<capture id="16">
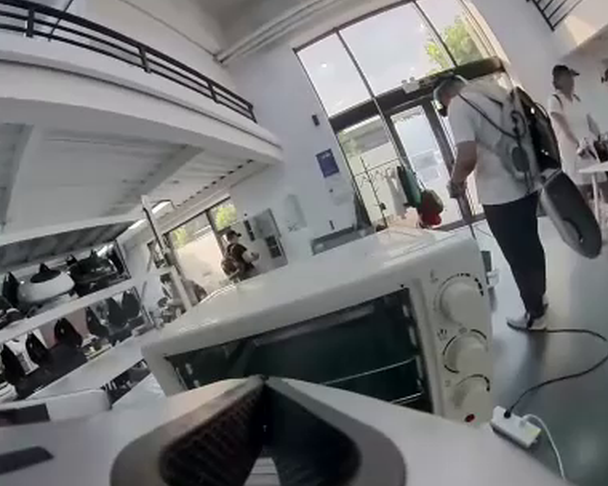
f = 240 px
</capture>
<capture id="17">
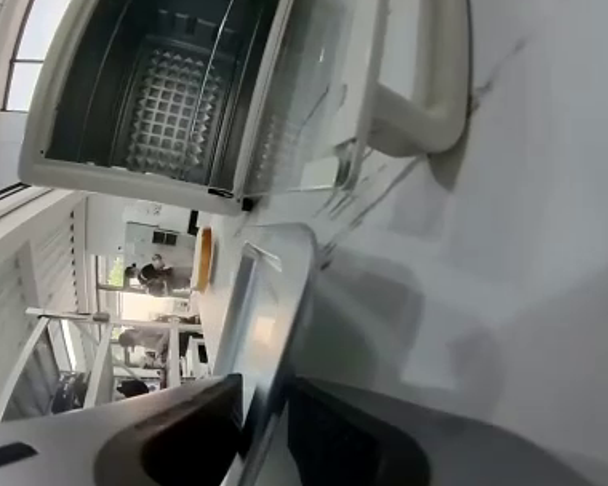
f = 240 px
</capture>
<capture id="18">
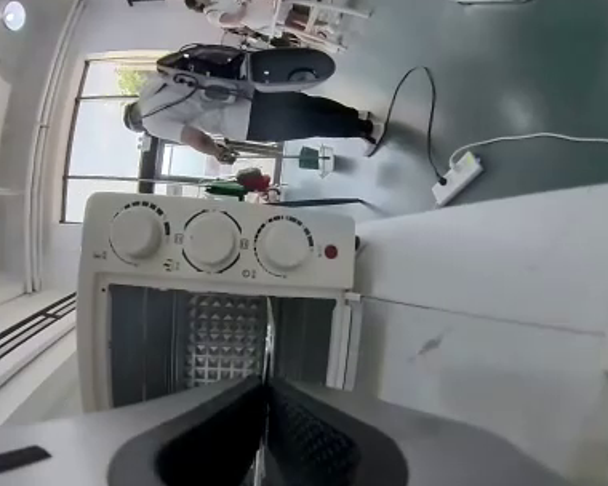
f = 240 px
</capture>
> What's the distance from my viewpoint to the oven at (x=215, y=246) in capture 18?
That's 0.18 meters.
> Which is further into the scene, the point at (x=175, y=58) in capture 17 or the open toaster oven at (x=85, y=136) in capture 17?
The point at (x=175, y=58) in capture 17 is the farther one.
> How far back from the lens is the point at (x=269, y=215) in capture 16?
It's 4.24 meters away.
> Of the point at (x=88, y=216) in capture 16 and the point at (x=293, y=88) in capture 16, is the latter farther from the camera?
yes
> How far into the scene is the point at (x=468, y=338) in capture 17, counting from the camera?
0.08 meters, roughly.
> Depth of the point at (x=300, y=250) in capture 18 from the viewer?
I'd estimate 0.20 meters.
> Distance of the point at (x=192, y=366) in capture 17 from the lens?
Approximately 2.05 meters.
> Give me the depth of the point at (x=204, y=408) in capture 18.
Maybe 0.07 meters.
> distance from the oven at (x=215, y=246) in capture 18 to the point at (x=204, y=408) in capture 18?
They're about 0.13 meters apart.
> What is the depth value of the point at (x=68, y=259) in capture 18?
About 3.06 meters.
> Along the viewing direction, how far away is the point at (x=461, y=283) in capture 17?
Somewhere near 0.09 meters.
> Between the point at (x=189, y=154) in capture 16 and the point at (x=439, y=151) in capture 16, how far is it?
Somewhere around 3.71 meters.
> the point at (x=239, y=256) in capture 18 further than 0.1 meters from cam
yes
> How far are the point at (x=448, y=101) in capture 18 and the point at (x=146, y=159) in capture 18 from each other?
Roughly 4.25 meters.
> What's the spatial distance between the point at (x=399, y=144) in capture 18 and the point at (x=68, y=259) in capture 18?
Roughly 5.00 meters in a straight line.
